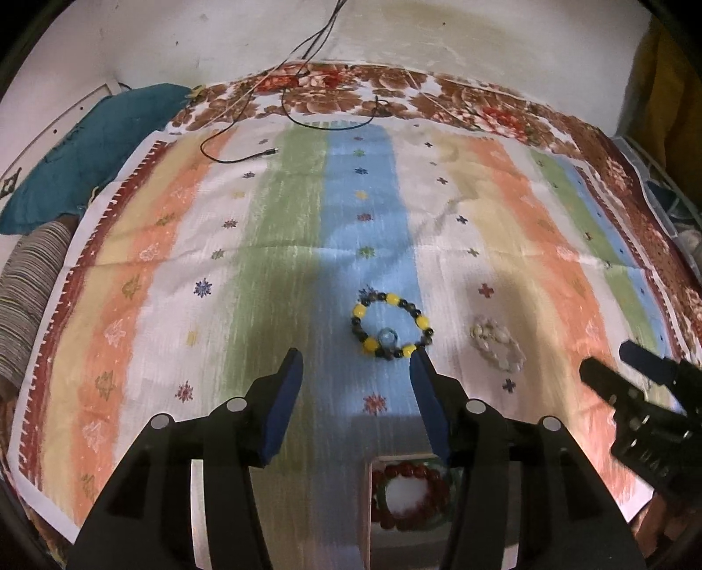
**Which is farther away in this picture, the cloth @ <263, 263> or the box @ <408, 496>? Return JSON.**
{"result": "cloth"}

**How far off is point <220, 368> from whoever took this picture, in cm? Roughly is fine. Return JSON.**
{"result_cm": 23}

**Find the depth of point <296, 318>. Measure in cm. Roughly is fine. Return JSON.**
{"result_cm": 27}

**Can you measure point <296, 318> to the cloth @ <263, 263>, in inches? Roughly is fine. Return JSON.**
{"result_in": 3}

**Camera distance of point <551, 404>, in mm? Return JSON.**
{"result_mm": 219}

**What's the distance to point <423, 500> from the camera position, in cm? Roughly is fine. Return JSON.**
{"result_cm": 17}

